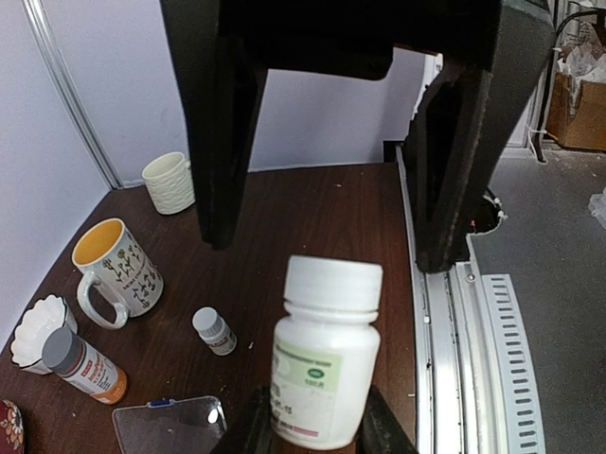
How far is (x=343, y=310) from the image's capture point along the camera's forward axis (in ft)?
0.236

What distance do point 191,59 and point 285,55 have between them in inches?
2.08

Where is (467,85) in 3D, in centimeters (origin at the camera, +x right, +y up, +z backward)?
(4.1, 4.0, -7.0)

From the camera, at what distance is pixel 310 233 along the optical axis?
46.7cm

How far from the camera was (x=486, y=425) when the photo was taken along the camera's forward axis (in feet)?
0.769

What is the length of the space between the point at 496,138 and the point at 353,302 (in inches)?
2.11

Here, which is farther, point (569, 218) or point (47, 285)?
point (47, 285)

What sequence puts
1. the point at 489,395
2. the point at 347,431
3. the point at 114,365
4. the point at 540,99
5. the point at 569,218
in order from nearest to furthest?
1. the point at 347,431
2. the point at 489,395
3. the point at 114,365
4. the point at 569,218
5. the point at 540,99

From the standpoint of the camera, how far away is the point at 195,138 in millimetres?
73

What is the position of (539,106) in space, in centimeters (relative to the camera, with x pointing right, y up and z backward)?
(43.8, 25.2, -47.4)

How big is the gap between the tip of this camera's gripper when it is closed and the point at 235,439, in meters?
0.037

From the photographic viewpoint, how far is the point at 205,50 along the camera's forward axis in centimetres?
6.3

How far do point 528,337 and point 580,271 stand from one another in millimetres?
141

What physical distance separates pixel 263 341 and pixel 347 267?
30.5 centimetres

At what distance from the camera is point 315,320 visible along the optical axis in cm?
7.3

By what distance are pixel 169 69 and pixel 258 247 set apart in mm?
424

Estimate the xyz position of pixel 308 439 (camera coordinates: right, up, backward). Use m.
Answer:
(-0.001, -0.051, -0.069)

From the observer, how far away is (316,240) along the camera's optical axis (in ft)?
1.492

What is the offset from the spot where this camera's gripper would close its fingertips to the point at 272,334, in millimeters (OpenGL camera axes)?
(-48, -60, -263)

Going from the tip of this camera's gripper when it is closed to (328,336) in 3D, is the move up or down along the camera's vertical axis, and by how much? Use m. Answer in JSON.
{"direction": "up", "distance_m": 0.030}

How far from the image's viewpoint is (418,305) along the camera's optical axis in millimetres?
348

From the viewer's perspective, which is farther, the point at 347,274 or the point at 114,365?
the point at 114,365

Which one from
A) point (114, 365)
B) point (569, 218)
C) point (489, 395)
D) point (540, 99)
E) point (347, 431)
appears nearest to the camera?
point (347, 431)

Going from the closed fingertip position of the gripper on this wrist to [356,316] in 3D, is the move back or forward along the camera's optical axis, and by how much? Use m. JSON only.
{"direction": "back", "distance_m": 0.020}

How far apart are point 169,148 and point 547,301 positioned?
774 millimetres

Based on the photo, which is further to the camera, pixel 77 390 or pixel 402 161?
pixel 402 161

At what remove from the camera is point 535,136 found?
51.3 centimetres
